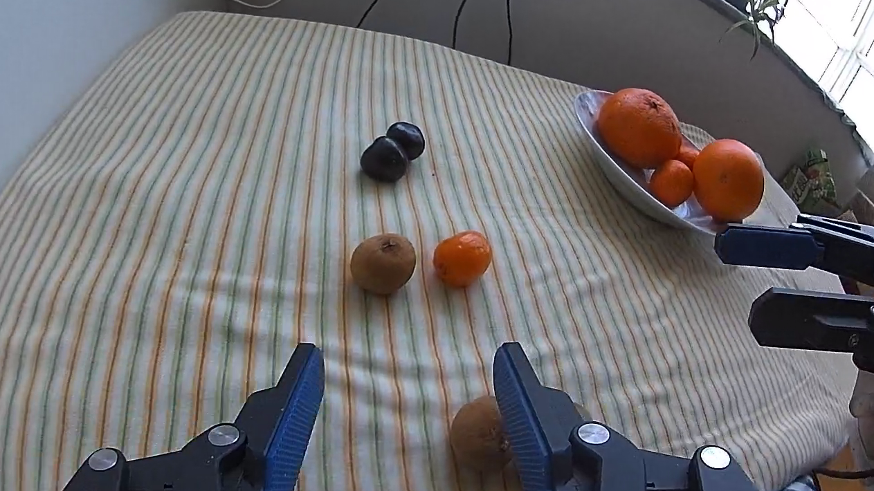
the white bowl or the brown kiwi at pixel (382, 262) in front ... The brown kiwi.
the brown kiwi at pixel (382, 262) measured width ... 2.7 cm.
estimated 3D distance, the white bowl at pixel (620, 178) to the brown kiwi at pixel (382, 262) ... 19.1 cm.
